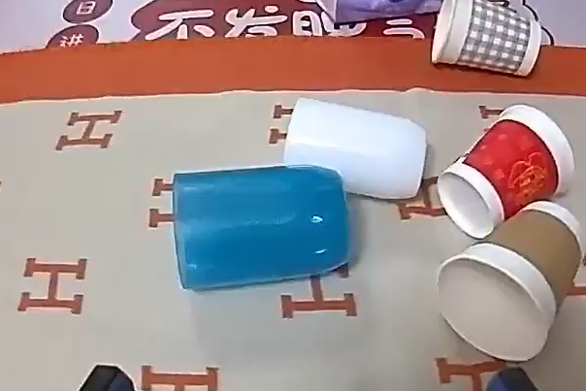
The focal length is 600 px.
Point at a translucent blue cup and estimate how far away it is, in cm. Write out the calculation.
Location: (249, 226)
Edges: (174, 232), (348, 220)
Size in pixels = sqrt((348 - 174)^2 + (232 - 220)^2) = 174 px
Actual size: about 10.7 cm
Depth = focal length * actual size / size in pixels = 600 * 10.7 / 174 = 36.9 cm
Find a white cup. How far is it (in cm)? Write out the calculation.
Location: (374, 151)
Edges: (286, 136), (424, 165)
Size in pixels = sqrt((424 - 286)^2 + (165 - 136)^2) = 141 px
Actual size: about 9.5 cm
Depth = focal length * actual size / size in pixels = 600 * 9.5 / 141 = 40.4 cm
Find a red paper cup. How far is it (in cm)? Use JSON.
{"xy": [524, 160], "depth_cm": 38.6}
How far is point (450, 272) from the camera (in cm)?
35.1
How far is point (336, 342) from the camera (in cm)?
36.5
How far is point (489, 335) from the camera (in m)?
0.35
